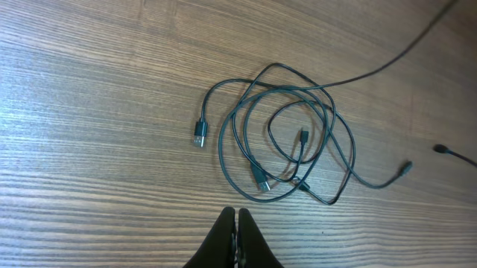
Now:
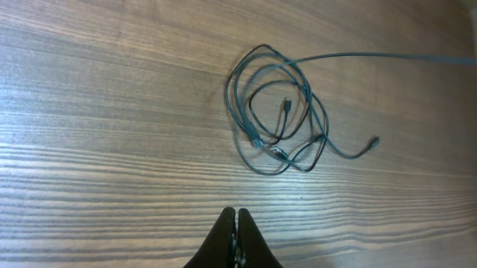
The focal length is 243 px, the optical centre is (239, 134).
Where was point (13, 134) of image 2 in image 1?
[18, 160]
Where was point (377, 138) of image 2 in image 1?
[409, 164]
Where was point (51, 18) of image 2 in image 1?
[63, 37]
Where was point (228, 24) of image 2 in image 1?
[249, 40]
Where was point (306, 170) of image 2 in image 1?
[329, 203]
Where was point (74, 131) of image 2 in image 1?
[81, 157]
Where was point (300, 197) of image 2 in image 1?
[322, 232]
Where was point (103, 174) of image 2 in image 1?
[109, 204]
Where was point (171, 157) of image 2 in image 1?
[182, 186]
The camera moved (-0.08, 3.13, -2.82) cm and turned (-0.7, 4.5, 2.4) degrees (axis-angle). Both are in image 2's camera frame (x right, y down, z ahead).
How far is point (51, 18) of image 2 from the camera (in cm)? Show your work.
Match in image 1: (63, 37)
Lens distortion: small
Corrected for the turn = (63, 37) rotated by (0.7, -4.5, -2.4) degrees = (27, 36)
Disparity in x = 27 - 51 = -24 px
Pixels from centre = 27 - 239 = -212 px
Depth = (focal length × move right - pixels from centre × move ahead) / disparity = (243 × (-0.08) - (-212) × (-2.82)) / (-24) = (-19.44 - 597.84) / (-24) = -617.28 / (-24) = 25.7 cm
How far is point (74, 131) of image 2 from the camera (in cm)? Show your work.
Match in image 1: (81, 157)
Lens distortion: small
Corrected for the turn = (81, 157) rotated by (0.7, -4.5, -2.4) degrees = (54, 163)
Disparity in y = 163 - 131 = 32 px
Pixels from centre = 163 - 134 = 29 px
Depth = (focal length × move down - pixels from centre × move ahead) / disparity = (243 × 3.13 - 29 × (-2.82)) / 32 = (760.59 - (-81.78)) / 32 = 842.37 / 32 = 26.3 cm
